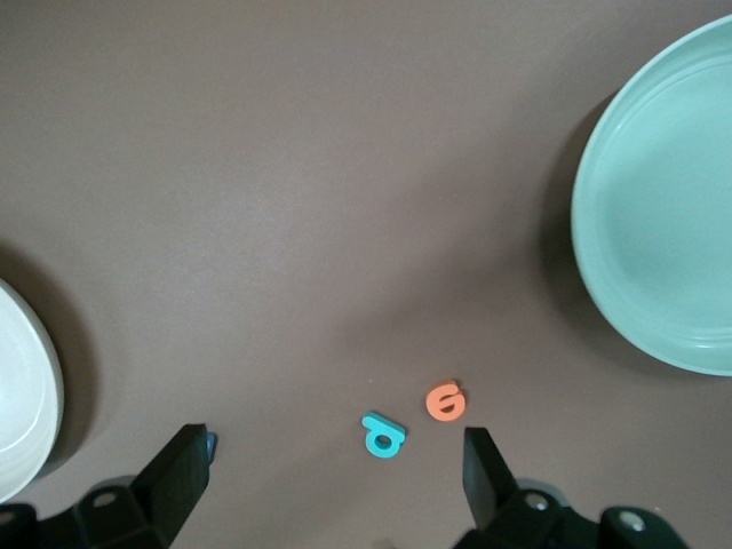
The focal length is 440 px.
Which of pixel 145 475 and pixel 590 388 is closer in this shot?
pixel 145 475

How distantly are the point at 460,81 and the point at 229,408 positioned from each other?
26.6cm

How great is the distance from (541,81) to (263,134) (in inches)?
6.74

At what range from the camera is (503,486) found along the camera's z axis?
0.11 m

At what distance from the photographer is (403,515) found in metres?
0.32

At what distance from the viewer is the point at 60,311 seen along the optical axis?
0.31m

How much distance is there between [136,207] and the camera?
0.29 metres

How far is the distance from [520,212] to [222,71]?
204 millimetres

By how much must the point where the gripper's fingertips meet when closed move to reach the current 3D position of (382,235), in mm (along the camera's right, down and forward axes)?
(20, -86, 120)

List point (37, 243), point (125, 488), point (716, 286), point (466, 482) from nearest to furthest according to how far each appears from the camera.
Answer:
1. point (125, 488)
2. point (466, 482)
3. point (716, 286)
4. point (37, 243)

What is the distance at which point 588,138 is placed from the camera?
0.865 ft

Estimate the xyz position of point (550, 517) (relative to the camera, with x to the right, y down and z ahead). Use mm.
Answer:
(41, 54, 99)

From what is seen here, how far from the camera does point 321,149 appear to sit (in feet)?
0.91

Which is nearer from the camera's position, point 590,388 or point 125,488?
point 125,488

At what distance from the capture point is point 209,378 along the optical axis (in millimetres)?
310

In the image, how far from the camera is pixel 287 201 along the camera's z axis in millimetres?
284

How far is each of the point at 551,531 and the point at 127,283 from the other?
295mm

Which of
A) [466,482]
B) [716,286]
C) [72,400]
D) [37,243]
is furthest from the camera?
[72,400]

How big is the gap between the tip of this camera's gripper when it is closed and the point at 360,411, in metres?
0.15

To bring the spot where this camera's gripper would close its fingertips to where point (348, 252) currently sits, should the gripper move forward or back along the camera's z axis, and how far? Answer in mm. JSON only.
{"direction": "forward", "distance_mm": 123}

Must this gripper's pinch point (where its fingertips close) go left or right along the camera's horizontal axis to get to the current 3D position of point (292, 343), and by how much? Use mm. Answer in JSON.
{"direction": "left", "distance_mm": 41}

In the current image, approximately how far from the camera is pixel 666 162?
0.26 metres

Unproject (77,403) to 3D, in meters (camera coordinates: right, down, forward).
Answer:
(-0.213, 0.093, 0.321)

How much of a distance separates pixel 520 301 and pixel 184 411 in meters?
0.25

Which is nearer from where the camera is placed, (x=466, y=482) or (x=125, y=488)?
(x=125, y=488)

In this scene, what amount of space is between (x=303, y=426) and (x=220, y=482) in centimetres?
8.0

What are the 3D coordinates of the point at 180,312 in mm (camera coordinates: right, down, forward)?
(-129, 25, 303)
